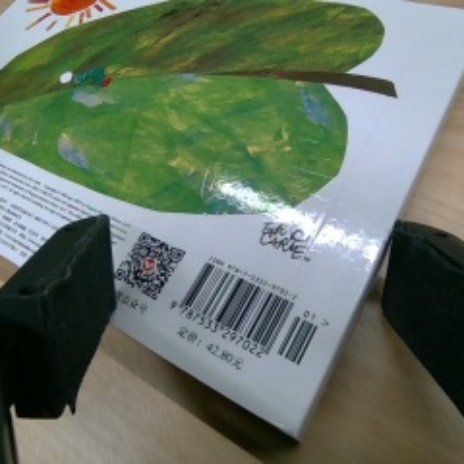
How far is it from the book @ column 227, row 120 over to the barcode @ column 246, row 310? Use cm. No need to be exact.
about 5 centimetres
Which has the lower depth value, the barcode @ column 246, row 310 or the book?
the barcode
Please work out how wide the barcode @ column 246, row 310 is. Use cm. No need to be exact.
about 1 centimetre
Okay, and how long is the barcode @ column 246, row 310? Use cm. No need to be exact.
about 2 centimetres
